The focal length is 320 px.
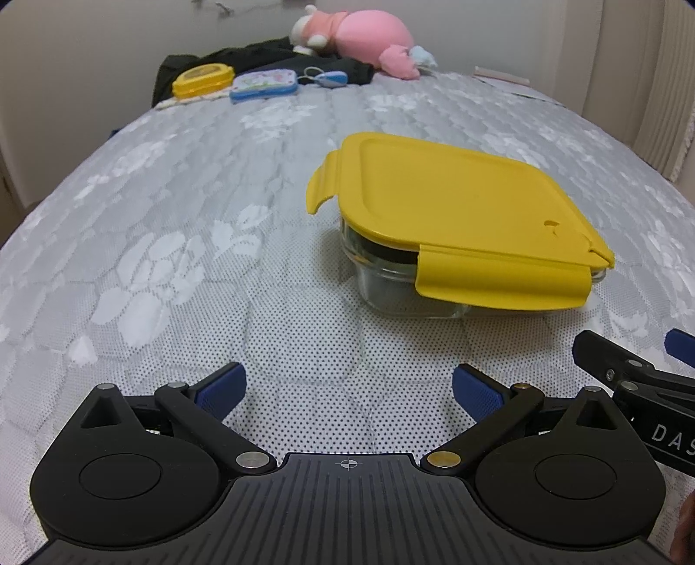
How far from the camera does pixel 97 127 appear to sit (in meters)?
1.091

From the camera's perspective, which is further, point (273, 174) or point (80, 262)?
point (273, 174)

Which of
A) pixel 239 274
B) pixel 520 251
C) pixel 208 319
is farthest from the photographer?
pixel 239 274

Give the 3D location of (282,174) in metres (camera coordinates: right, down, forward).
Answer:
(-0.072, -0.126, 0.344)

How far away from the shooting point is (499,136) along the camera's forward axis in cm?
48.8

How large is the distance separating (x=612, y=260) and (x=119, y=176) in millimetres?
564

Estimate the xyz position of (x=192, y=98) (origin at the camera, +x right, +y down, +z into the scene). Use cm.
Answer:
(-38.0, -46.1, 63.3)

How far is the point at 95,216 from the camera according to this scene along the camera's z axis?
29.3 cm

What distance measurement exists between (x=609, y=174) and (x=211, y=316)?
2.212 ft

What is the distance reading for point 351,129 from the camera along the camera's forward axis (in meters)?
0.460

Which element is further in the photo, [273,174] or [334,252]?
[273,174]

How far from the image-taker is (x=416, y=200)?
7.21 inches

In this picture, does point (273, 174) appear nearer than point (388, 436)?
No

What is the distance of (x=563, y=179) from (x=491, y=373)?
1.250 ft

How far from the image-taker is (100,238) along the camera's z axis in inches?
10.44

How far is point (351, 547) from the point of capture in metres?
0.039

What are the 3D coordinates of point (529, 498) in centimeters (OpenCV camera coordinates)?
(3.4, 4.0, 4.4)

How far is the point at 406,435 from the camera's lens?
6.17 inches

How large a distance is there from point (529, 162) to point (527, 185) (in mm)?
262

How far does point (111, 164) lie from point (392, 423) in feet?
1.805

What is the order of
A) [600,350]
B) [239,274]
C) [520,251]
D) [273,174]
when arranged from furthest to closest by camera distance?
[273,174]
[239,274]
[520,251]
[600,350]

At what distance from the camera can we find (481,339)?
0.661ft

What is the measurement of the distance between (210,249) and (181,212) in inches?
3.18
